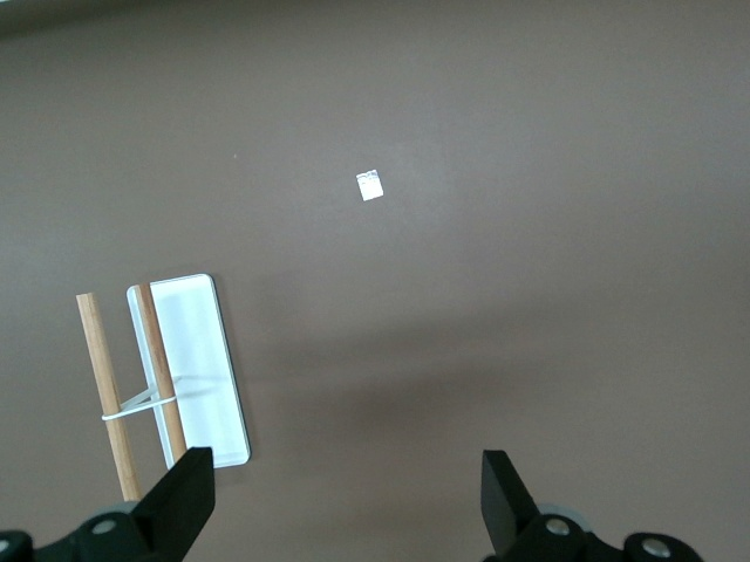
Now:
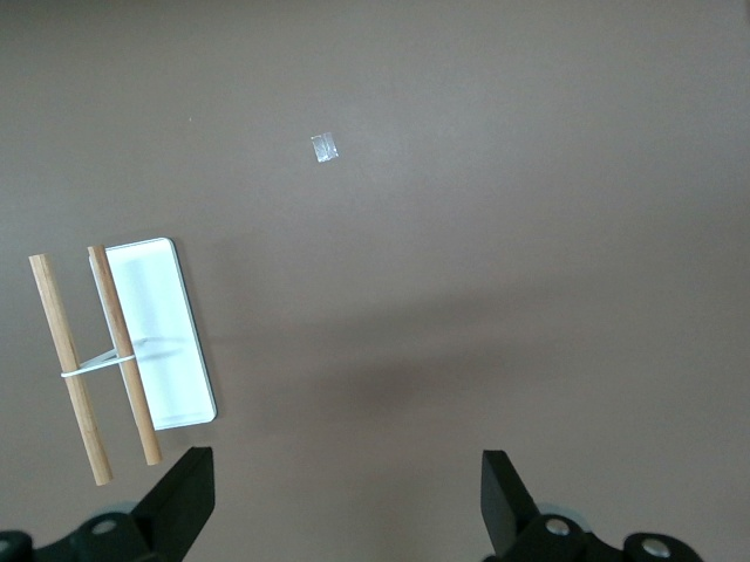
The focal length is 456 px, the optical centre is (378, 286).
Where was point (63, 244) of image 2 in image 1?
[102, 278]
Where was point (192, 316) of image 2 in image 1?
[230, 354]
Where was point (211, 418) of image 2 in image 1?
[245, 460]
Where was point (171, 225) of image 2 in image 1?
[212, 261]
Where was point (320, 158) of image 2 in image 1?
[365, 196]
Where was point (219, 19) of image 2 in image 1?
[268, 59]
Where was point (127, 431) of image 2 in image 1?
[157, 472]
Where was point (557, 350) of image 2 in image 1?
[605, 394]
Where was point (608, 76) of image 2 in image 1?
[657, 118]
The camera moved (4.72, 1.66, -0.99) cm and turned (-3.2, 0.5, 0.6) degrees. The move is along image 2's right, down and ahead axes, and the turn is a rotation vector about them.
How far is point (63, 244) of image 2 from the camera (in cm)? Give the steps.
In image 1: (102, 278)
Lens distortion: small
Without the rotation = (102, 278) rotated by (3.2, -0.5, -0.6) degrees = (96, 255)
Shift in x = 96 − 63 = 33 px
Pixels from centre = 96 − 378 = -282 px
Depth = (focal length × move right − pixels from centre × move ahead) / shift = (456 × 4.72 − (-282) × (-0.99)) / 33 = (2152.32 − 279.18) / 33 = 1873.14 / 33 = 56.8 cm
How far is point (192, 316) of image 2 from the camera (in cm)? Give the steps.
In image 1: (230, 354)
Lens distortion: small
Without the rotation = (230, 354) rotated by (3.2, -0.5, -0.6) degrees = (227, 330)
Shift in x = 227 − 192 = 35 px
Pixels from centre = 227 − 378 = -151 px
Depth = (focal length × move right − pixels from centre × move ahead) / shift = (456 × 4.72 − (-151) × (-0.99)) / 35 = (2152.32 − 149.49) / 35 = 2002.83 / 35 = 57.2 cm
